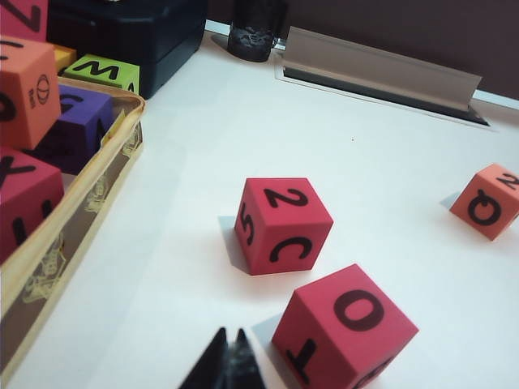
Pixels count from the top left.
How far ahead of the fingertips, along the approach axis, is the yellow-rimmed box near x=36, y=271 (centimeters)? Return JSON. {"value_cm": 8.4}
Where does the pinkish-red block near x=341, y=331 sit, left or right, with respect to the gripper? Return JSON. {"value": "right"}
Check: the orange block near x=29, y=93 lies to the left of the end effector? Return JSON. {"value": true}
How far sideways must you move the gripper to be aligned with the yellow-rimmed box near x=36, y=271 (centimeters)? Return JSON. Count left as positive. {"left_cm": 11.2}
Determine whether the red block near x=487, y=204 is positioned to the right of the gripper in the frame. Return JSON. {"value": true}
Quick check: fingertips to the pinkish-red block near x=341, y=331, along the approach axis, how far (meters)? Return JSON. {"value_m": 0.065}
